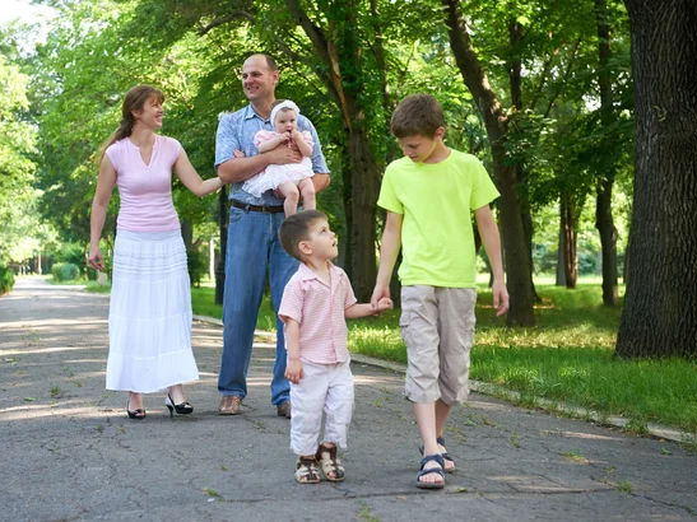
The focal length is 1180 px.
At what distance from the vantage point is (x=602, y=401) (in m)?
8.59

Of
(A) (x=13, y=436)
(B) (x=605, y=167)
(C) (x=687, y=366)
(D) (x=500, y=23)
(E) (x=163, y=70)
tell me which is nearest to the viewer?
(A) (x=13, y=436)

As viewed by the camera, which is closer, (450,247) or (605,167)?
(450,247)

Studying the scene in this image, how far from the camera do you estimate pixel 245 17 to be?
24.7 meters

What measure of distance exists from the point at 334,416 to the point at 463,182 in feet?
4.21

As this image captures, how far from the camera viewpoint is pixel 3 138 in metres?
44.1

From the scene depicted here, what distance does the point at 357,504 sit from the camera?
5.00 metres

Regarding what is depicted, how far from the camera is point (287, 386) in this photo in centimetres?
758

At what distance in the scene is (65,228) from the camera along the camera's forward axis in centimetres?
5750

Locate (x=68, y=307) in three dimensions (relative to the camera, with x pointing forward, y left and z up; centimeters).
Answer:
(2875, 684, -114)

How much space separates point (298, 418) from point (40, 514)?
126cm

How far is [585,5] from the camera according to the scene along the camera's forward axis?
73.9ft

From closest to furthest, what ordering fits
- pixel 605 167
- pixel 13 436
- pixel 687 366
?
pixel 13 436 < pixel 687 366 < pixel 605 167

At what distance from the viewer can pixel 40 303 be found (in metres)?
32.3

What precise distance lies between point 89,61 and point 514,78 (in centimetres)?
1180

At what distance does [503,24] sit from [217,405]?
18.4 m

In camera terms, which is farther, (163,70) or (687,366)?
(163,70)

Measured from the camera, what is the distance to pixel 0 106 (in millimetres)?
45625

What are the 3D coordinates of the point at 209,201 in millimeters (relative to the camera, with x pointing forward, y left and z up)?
(31600, 3724, 1588)

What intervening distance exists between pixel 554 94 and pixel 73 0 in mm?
18350

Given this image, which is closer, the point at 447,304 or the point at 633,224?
the point at 447,304

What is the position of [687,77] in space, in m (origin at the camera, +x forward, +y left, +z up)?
(11.82, -3.39, 1.84)

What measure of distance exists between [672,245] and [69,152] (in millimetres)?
29469
